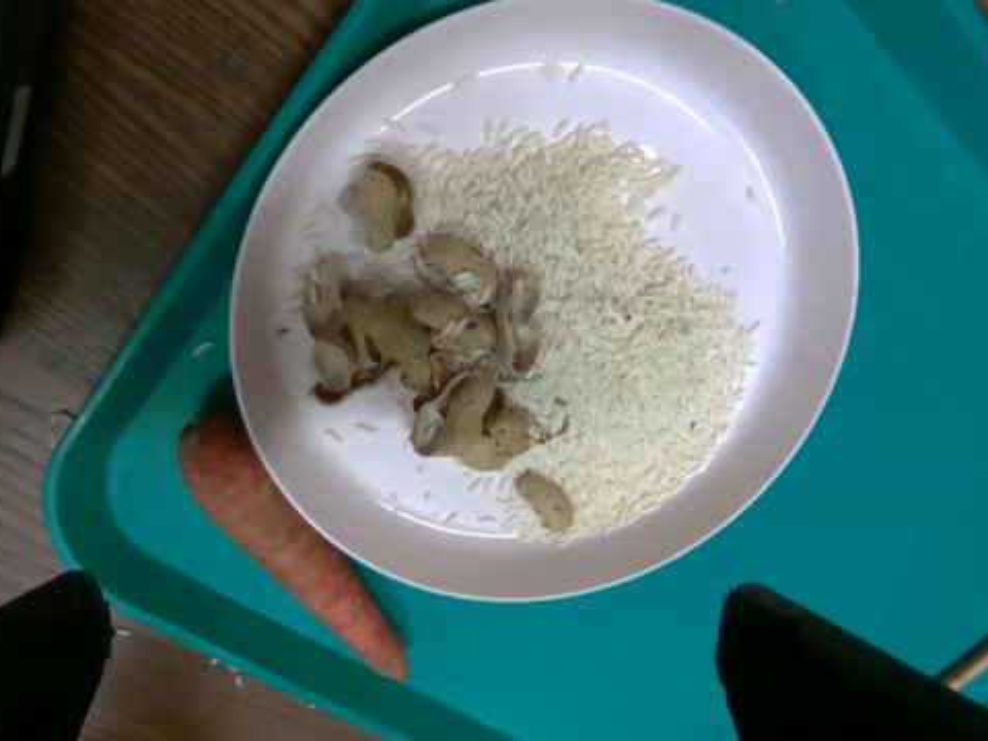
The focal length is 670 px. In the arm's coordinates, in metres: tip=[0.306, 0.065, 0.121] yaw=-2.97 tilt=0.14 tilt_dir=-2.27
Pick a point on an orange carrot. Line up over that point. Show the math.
Orange carrot: at (295, 560)
Going straight down, the gripper lands at: (375, 354)
Gap right in the picture ~ -0.027 m
Gap up in the picture ~ -0.066 m
Picture right, in the arm's axes = (cos(yaw), sin(yaw)) = (cos(-2.97), sin(-2.97)) = (-0.985, -0.171)
Picture up, in the arm's axes = (-sin(yaw), cos(yaw)) = (0.171, -0.985)
Move = gap right * picture right + gap up * picture up = -0.027 * (-0.985, -0.171) + (-0.066) * (0.171, -0.985) = (0.015, 0.070) m
Target = tip + move = (0.306, 0.065) + (0.015, 0.070) = (0.321, 0.135) m
Length of the move = sqrt(0.015**2 + 0.070**2) = 0.072 m
Lined up before moving (within 0.02 m)? 0.072 >= 0.02, so no
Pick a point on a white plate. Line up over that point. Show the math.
White plate: at (744, 186)
Going straight down, the gripper lands at: (375, 354)
Gap right in the picture ~ 0.112 m
Gap up in the picture ~ 0.048 m
Picture right, in the arm's axes = (cos(yaw), sin(yaw)) = (cos(-2.97), sin(-2.97)) = (-0.985, -0.171)
Picture up, in the arm's axes = (-sin(yaw), cos(yaw)) = (0.171, -0.985)
Move = gap right * picture right + gap up * picture up = 0.112 * (-0.985, -0.171) + 0.048 * (0.171, -0.985) = (-0.102, -0.066) m
Target = tip + move = (0.306, 0.065) + (-0.102, -0.066) = (0.204, -0.001) m
Length of the move = sqrt((-0.102)**2 + (-0.066)**2) = 0.121 m
Lined up before moving (within 0.02 m)? 0.121 >= 0.02, so no
